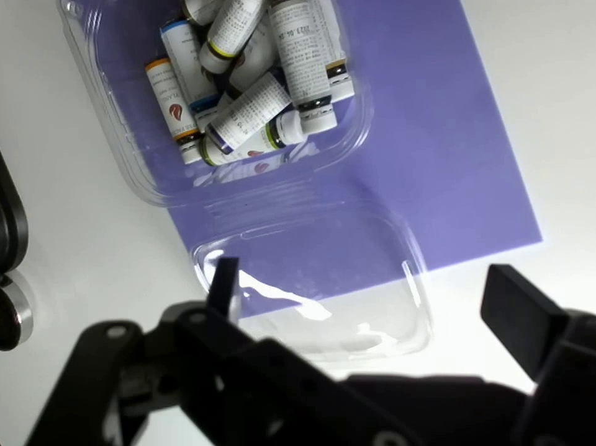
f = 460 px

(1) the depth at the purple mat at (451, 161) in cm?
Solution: 29.7 cm
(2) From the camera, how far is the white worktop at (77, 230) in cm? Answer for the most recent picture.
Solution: 44.6 cm
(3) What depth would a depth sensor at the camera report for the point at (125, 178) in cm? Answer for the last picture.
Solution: 40.1 cm
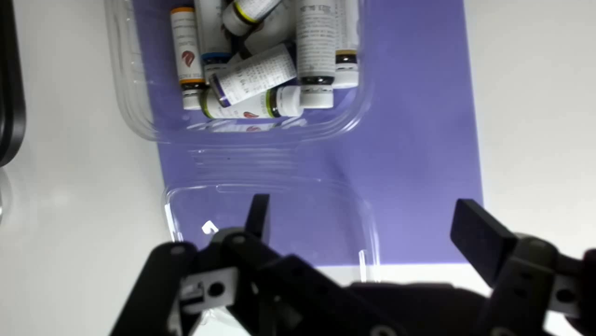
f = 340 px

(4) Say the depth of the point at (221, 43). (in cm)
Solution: 25.6 cm
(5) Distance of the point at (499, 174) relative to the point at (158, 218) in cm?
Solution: 29.2 cm
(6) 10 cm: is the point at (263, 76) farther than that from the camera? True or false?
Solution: true
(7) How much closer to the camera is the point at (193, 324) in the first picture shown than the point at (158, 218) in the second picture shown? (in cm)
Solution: 22.1 cm
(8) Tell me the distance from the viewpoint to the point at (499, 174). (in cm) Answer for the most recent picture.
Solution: 22.4 cm
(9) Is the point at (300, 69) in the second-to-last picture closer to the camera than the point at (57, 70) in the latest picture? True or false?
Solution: true
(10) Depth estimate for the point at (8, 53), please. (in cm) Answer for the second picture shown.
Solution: 36.7 cm
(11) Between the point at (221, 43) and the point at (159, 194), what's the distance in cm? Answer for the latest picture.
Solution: 15.8 cm
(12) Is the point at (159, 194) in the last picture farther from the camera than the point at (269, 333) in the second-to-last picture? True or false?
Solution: false
